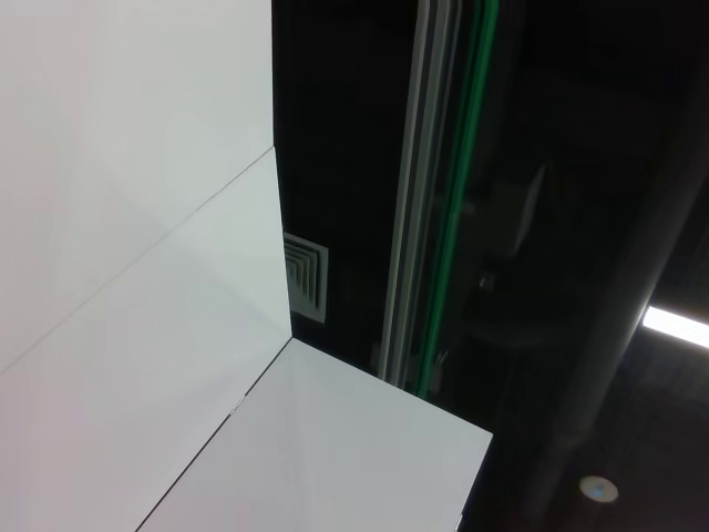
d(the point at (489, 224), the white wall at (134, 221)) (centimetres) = 202
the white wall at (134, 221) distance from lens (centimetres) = 72
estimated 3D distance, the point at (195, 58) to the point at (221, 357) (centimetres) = 45
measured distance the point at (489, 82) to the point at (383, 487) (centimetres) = 161
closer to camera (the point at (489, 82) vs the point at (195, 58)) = point at (195, 58)
